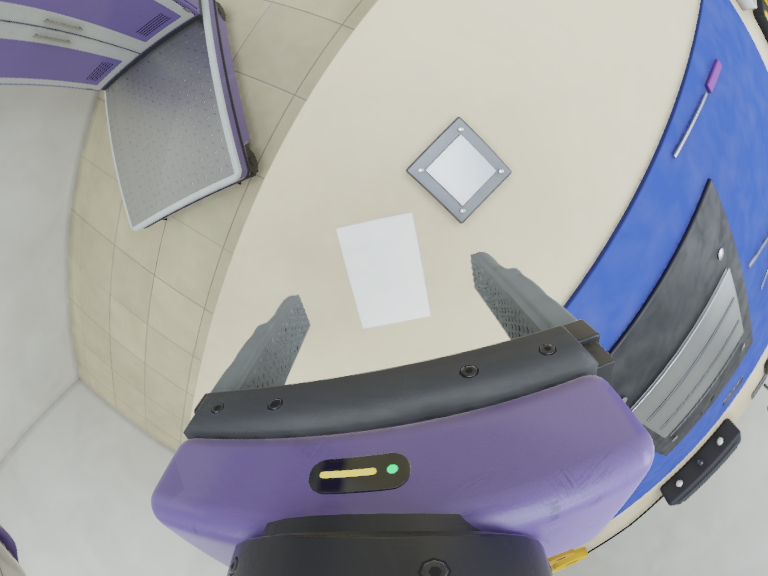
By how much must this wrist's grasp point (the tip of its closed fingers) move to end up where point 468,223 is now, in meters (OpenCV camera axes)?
(0.065, -0.053, 0.036)

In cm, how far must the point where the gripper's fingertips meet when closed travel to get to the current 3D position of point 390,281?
5.5

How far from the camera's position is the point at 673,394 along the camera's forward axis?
0.284 metres

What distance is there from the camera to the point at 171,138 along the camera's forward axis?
659 mm

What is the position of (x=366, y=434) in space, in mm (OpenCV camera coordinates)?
(-4, 30, 55)

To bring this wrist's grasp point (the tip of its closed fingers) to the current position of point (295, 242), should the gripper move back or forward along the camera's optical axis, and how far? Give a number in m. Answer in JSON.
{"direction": "forward", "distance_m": 0.043}

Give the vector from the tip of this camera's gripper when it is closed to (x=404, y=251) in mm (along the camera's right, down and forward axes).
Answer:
(14, -31, 44)

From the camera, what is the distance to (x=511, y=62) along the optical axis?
17.0 centimetres

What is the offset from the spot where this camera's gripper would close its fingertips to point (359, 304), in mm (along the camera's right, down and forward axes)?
(-22, 12, 62)

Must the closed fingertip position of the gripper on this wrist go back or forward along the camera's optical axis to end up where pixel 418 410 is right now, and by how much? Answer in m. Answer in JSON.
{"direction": "back", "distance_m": 0.127}

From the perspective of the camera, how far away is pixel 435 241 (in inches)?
8.97

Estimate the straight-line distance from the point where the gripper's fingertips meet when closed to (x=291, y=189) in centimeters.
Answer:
11.1

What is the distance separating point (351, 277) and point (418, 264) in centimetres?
5.5

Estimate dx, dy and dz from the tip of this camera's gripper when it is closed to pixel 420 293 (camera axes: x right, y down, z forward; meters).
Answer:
(0.028, 0.002, 0.058)

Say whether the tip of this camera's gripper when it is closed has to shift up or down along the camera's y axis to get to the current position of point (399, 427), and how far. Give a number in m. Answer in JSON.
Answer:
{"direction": "down", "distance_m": 0.026}

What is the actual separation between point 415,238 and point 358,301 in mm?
71

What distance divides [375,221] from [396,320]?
8.6 cm

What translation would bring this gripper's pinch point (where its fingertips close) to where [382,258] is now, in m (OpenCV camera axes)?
(-0.003, -0.025, 0.047)

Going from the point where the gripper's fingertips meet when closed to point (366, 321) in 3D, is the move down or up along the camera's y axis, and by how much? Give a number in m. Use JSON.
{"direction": "down", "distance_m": 0.027}

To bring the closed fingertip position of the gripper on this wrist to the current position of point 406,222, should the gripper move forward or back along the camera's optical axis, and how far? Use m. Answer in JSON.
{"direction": "forward", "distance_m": 0.036}
